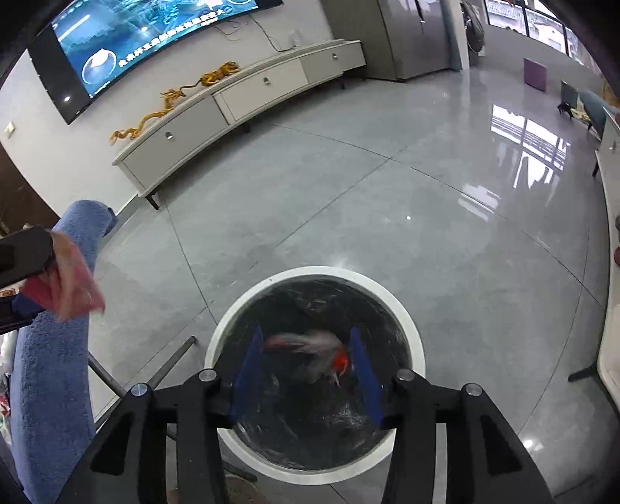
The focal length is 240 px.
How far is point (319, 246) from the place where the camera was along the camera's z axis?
2.182 ft

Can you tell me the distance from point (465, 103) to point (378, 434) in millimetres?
1693

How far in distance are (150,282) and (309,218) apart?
68.3cm

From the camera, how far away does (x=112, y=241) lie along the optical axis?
1.21 metres

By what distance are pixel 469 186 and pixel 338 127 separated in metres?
0.71

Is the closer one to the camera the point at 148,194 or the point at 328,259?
the point at 328,259

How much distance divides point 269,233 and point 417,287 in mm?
472

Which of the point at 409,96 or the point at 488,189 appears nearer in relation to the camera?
the point at 488,189

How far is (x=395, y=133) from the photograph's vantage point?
2.921ft

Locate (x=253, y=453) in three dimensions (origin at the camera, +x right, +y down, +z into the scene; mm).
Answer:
(-56, 195, 194)

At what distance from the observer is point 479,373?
0.37 m

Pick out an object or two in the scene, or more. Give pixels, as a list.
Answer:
- box [70,283]

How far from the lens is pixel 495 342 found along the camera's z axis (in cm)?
38.6

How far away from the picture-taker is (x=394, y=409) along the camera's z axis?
65 mm

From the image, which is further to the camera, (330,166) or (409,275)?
(330,166)

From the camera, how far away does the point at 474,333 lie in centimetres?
41.7

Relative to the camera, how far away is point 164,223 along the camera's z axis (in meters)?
1.03

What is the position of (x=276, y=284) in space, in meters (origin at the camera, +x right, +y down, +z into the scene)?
(-0.038, 0.019, 0.308)
